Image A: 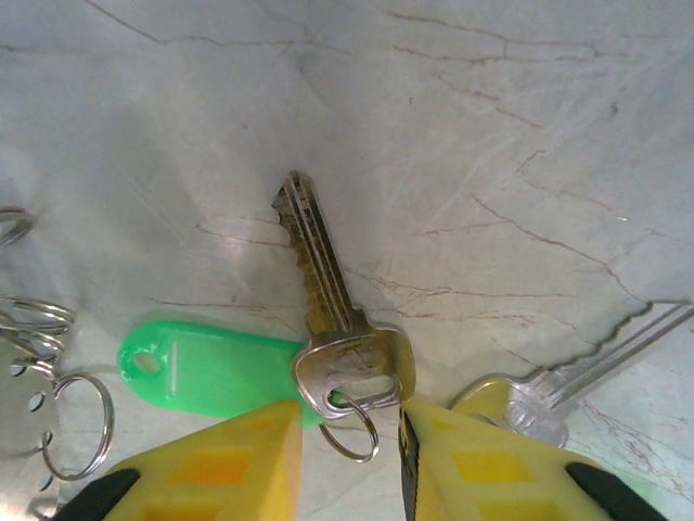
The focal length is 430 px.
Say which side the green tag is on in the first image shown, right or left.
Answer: left
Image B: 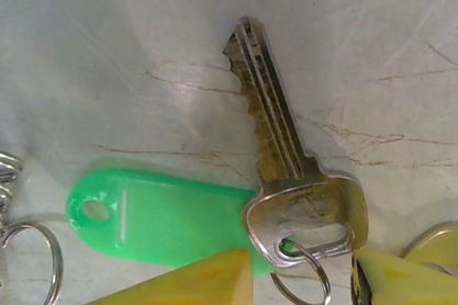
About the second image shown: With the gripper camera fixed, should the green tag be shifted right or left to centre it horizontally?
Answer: right
